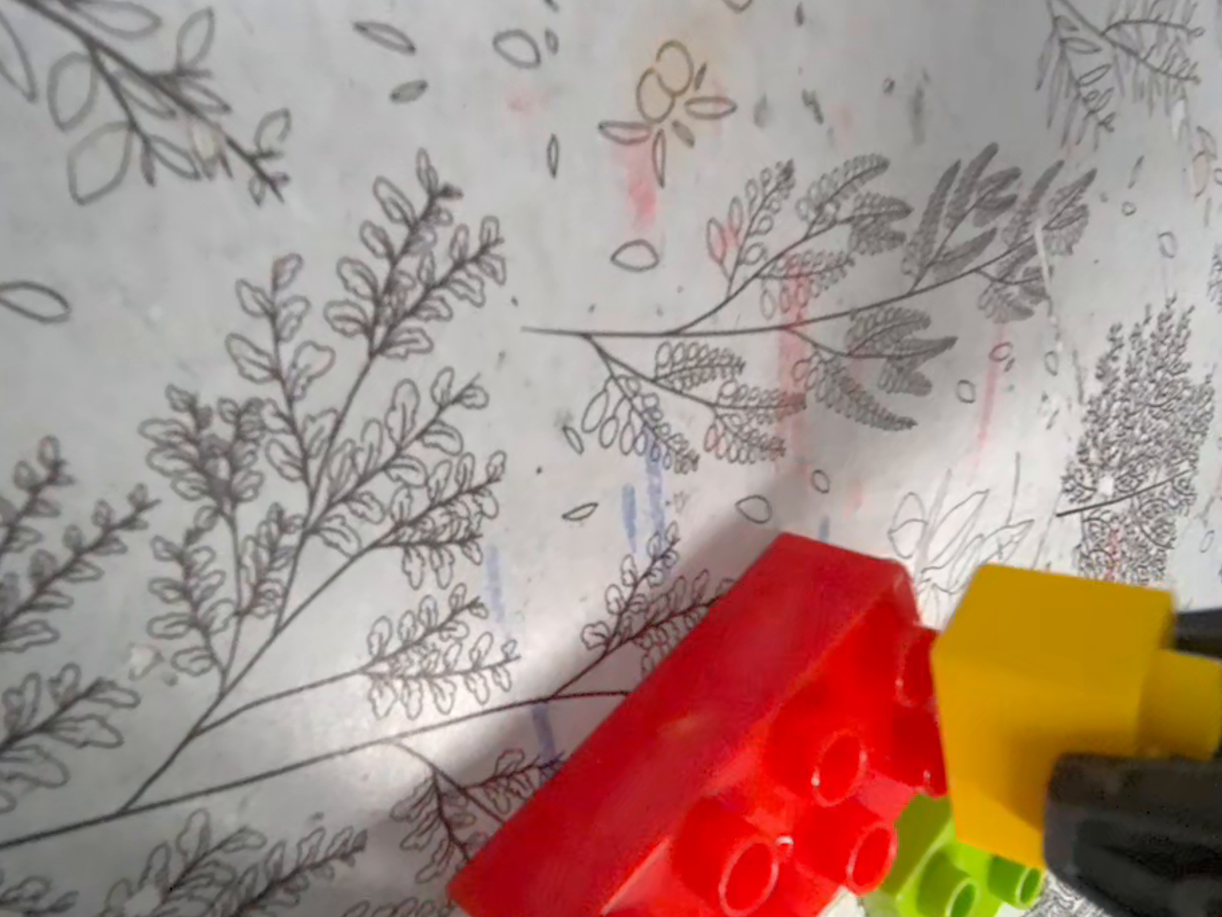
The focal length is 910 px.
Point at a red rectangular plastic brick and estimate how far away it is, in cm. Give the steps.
Position in the image: (659, 874)
Endpoints: (629, 695), (836, 891)
Size in pixels = √((836 − 629)² + (891 − 695)²) = 285 px
Real size ≈ 3.3 cm
Depth = focal length × real size ÷ size in pixels = 910 × 3.3 ÷ 285 = 10.5 cm
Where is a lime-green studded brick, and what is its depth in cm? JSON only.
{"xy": [934, 908], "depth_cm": 14.6}
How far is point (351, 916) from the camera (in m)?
0.099
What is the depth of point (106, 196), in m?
0.071
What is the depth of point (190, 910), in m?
0.088
